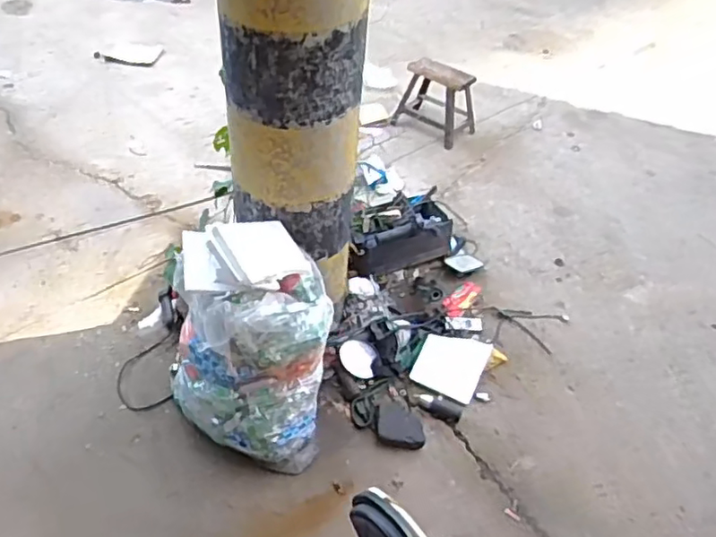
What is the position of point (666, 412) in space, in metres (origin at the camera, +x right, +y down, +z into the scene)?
(0.752, 0.359, 1.606)

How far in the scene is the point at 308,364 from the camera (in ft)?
4.576

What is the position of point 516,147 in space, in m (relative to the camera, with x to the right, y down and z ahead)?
(0.553, -0.428, 2.281)

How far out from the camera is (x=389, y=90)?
7.938ft

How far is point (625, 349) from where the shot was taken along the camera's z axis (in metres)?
1.758

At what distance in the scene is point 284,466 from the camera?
4.843ft

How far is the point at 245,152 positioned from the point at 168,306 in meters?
0.670

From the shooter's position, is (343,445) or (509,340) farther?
(509,340)

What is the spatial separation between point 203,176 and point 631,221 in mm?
1421

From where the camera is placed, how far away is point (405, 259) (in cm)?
191.0

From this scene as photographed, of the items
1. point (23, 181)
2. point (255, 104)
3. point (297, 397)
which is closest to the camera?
point (255, 104)

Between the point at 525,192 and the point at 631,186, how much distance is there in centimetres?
32.2

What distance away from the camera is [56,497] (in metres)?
1.423

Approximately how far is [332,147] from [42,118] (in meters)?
1.646

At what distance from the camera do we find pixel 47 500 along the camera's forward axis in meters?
1.415

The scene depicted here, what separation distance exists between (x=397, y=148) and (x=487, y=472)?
124.3 cm

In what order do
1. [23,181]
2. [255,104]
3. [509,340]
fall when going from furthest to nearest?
[23,181]
[509,340]
[255,104]

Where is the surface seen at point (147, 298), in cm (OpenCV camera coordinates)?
(-64.5, 9.0, 180.3)

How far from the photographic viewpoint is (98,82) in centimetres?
253.9

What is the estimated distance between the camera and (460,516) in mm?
1435

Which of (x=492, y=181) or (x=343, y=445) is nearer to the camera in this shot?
(x=343, y=445)

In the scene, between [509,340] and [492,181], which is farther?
[492,181]

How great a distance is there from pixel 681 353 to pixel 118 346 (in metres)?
1.552
